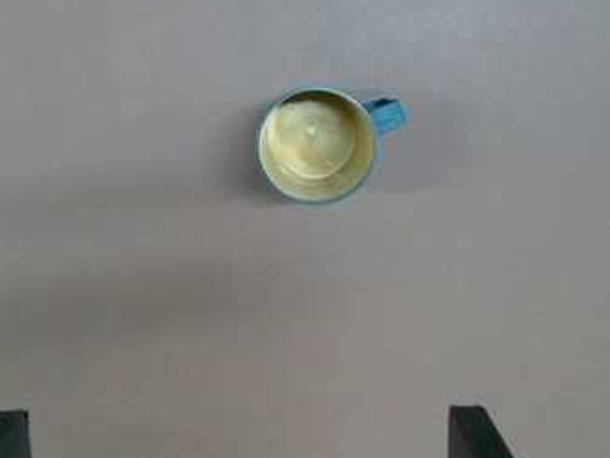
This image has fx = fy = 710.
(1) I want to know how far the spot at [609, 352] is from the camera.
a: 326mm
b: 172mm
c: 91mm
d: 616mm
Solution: d
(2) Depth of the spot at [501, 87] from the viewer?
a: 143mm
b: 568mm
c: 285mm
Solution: b
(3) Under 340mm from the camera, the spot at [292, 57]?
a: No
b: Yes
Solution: a
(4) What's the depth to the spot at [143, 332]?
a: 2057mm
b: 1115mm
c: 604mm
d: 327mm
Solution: c
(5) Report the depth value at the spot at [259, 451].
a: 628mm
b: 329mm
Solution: a
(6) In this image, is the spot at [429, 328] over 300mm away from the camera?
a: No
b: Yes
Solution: b
